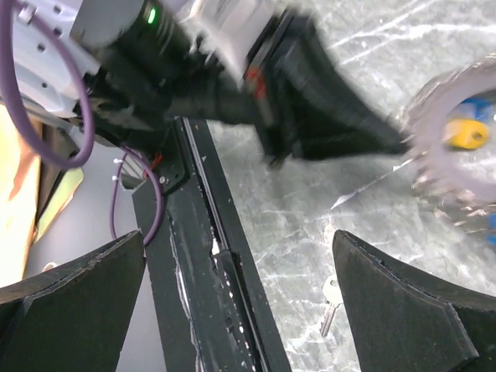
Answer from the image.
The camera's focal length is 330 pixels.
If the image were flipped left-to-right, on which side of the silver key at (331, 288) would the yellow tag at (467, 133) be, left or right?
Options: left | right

left

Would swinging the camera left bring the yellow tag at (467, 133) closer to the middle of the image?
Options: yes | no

no

